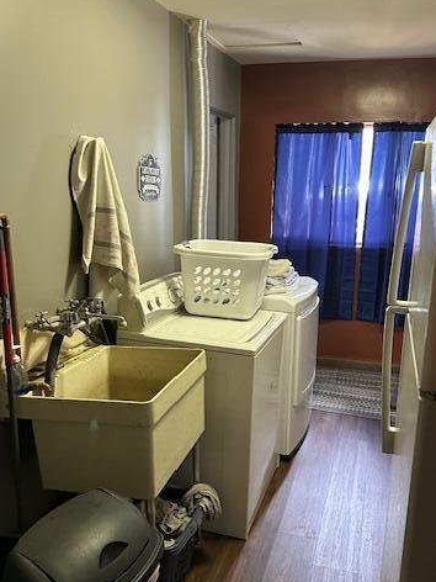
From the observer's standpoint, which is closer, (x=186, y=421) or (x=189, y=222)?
(x=186, y=421)

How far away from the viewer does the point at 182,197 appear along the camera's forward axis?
3.15 metres

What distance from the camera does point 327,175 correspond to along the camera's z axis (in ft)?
13.7

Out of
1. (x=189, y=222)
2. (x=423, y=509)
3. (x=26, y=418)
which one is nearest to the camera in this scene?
(x=423, y=509)

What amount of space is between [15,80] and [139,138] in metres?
0.91

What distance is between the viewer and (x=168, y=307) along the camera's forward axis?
262cm

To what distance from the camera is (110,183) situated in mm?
2120

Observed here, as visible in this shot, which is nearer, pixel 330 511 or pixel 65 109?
pixel 65 109

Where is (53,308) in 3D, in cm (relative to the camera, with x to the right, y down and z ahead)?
(-62, 7, 202)

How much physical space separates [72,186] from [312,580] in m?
1.83

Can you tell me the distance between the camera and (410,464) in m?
0.94

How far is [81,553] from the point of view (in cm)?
128

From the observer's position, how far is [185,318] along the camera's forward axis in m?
2.60

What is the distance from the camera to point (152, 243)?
2841 mm

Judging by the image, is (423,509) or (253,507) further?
(253,507)

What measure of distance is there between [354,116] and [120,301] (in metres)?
2.67

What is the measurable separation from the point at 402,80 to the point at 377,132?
1.30ft

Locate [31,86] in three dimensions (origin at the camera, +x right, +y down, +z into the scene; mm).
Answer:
(-631, -689, 1820)

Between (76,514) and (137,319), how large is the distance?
105 centimetres

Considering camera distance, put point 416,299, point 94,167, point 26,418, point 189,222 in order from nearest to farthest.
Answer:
point 416,299 < point 26,418 < point 94,167 < point 189,222

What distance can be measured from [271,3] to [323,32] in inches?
26.1

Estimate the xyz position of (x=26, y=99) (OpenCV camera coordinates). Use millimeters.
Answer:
(-641, -641, 1801)

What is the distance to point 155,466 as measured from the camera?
5.68ft
